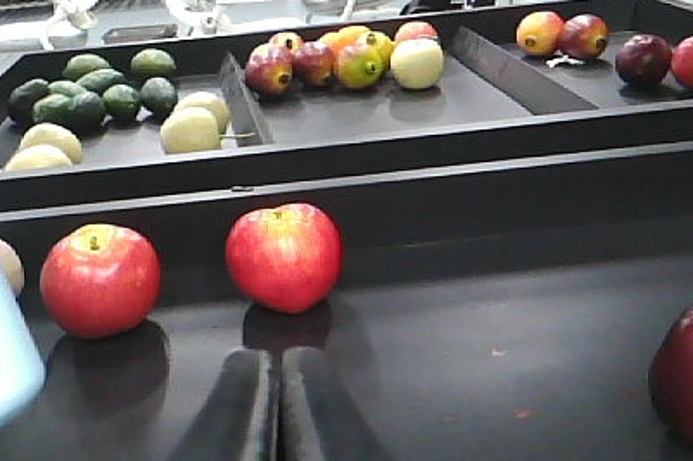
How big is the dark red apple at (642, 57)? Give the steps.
Physical size ≈ 7.3 cm
Edge pixels: (626, 42), (663, 78)
Apparent size = sqrt((663 - 626)^2 + (78 - 42)^2) = 52 px
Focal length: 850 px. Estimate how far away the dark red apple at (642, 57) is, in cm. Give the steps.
Depth = focal length * physical size / apparent size = 850 * 7.3 / 52 = 119.3 cm
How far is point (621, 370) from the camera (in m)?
0.609
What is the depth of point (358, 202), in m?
0.822
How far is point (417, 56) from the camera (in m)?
1.343
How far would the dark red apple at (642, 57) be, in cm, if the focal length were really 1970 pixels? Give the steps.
Depth = focal length * physical size / apparent size = 1970 * 7.3 / 52 = 276.6 cm
